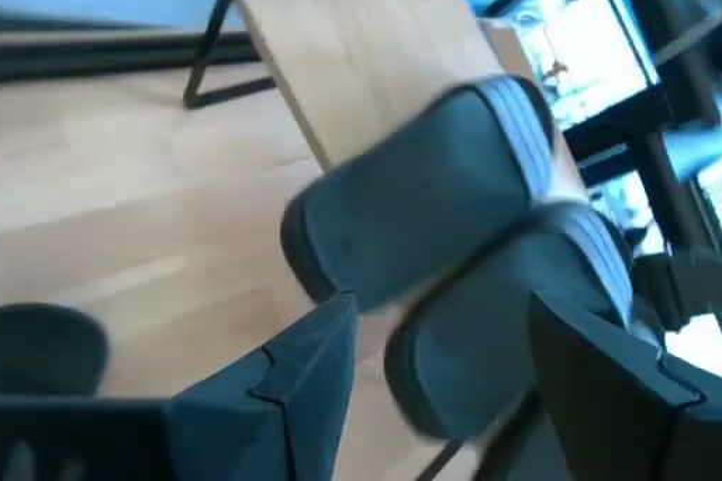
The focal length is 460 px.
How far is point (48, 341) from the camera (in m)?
0.26
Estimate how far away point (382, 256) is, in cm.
23.9
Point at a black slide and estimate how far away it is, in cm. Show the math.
Pixel: (396, 215)
Opposite edges: (387, 138), (467, 257)
Size in pixels = √((467 - 387)² + (257 - 138)²) = 143 px
Actual size ≈ 8.3 cm
Depth = focal length × actual size / size in pixels = 460 × 8.3 / 143 = 26.7 cm
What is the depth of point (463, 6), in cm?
38.2
